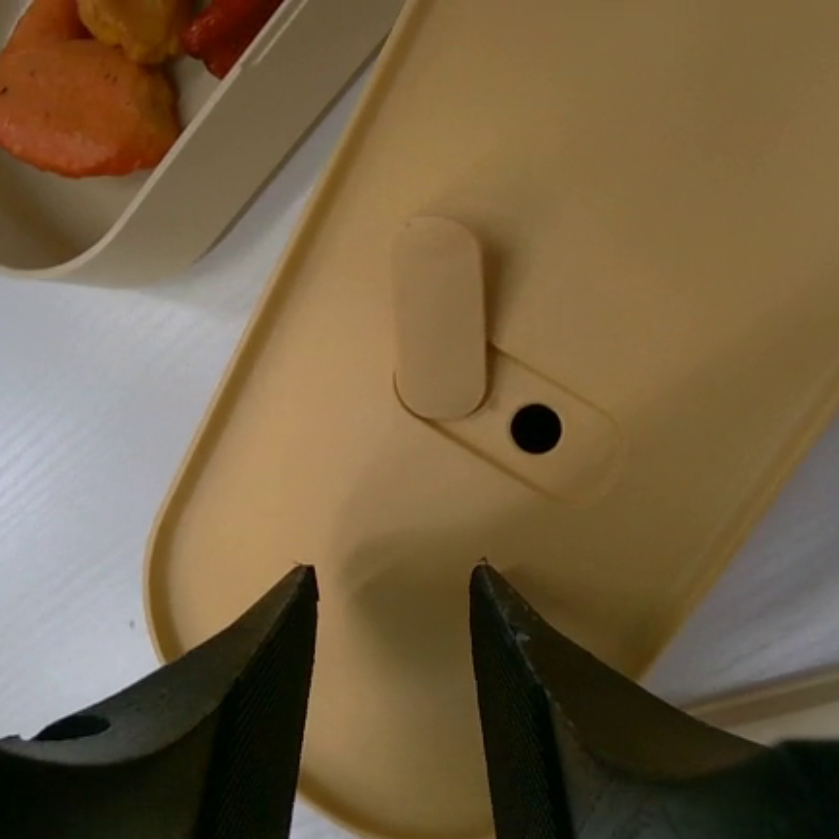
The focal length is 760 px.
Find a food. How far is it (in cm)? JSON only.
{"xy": [144, 28], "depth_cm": 18.4}
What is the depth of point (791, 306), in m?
0.129
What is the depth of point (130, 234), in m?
0.175
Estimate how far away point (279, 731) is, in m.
0.101
